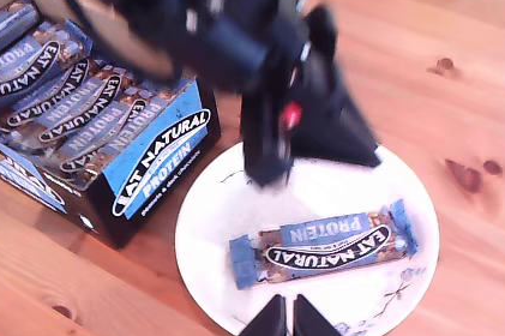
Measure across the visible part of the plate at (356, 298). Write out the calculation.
Actual size ≈ 19.1 cm
Edges: (175, 246), (438, 251)
Size in pixels = √((438 - 175)² + (251 - 246)²) = 263 px
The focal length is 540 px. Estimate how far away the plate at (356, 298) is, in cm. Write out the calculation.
Depth = focal length × actual size / size in pixels = 540 × 19.1 / 263 = 39.2 cm
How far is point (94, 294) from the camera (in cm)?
41.8
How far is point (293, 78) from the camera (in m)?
0.271
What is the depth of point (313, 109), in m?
0.283
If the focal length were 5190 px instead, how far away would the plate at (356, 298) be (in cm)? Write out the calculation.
Depth = focal length × actual size / size in pixels = 5190 × 19.1 / 263 = 376.9 cm
